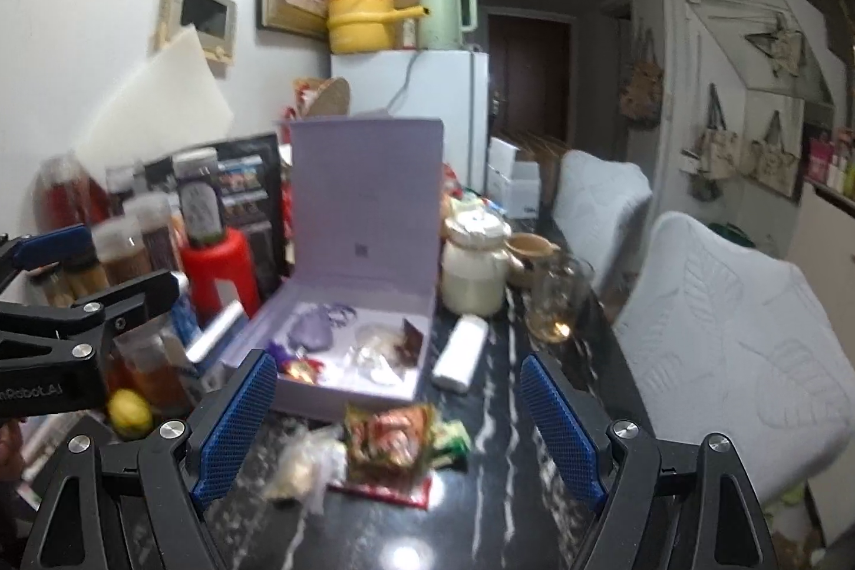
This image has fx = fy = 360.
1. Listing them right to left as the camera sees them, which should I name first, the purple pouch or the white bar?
the white bar
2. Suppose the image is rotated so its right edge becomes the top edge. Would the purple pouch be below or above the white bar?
below
